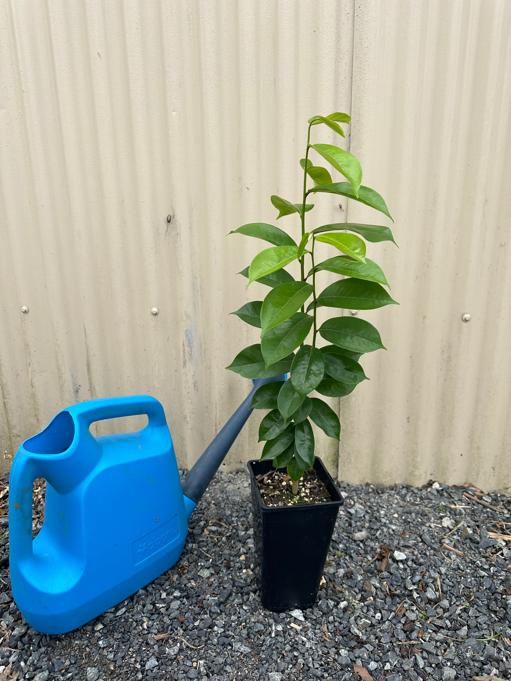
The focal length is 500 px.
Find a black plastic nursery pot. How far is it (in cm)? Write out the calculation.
Location: (291, 543)
Edges: (285, 609), (317, 456)
Apparent span = √((317 − 285)² + (609 − 456)²) = 156 px
Actual span ≈ 21.3 cm
Depth = focal length × actual span / apparent span = 500 × 21.3 / 156 = 68.3 cm
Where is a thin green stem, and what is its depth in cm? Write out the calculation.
Location: (313, 288)
Edges: (312, 238), (315, 347)
Apparent span = √((315 − 312)² + (347 − 238)²) = 109 px
Actual span ≈ 13.3 cm
Depth = focal length × actual span / apparent span = 500 × 13.3 / 109 = 61.0 cm
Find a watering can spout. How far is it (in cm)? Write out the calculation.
Location: (218, 451)
Edges: (185, 509), (275, 376)
Apparent span = √((275 − 185)² + (509 − 376)²) = 161 px
Actual span ≈ 25.9 cm
Depth = focal length × actual span / apparent span = 500 × 25.9 / 161 = 80.4 cm
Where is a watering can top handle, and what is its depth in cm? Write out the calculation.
Location: (119, 409)
Edges: (66, 411), (163, 408)
Apparent span = √((163 − 66)² + (411 − 408)²) = 97 px
Actual span ≈ 13.7 cm
Depth = focal length × actual span / apparent span = 500 × 13.7 / 97 = 70.6 cm
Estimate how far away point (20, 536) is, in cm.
62.5
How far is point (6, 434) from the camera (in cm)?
101.3
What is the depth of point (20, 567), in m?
0.62
